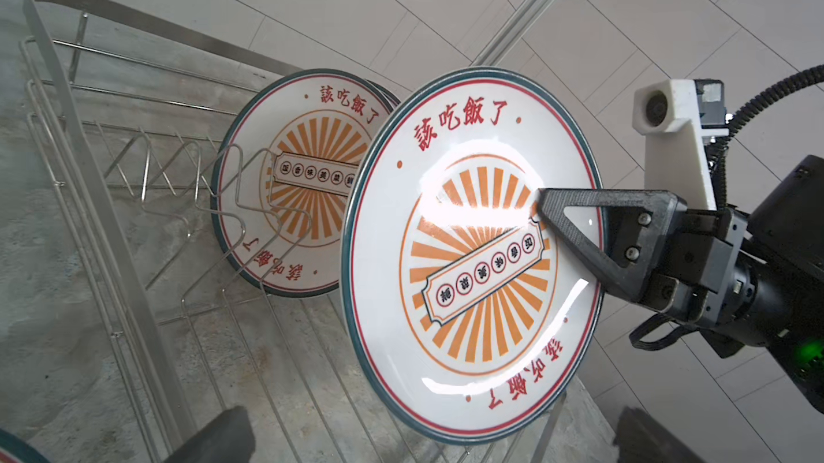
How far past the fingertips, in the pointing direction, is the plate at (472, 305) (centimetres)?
9.3

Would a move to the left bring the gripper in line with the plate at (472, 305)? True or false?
false

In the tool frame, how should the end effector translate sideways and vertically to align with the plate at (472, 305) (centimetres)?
right by 2.2, then down by 4.2

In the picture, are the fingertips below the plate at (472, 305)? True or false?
true

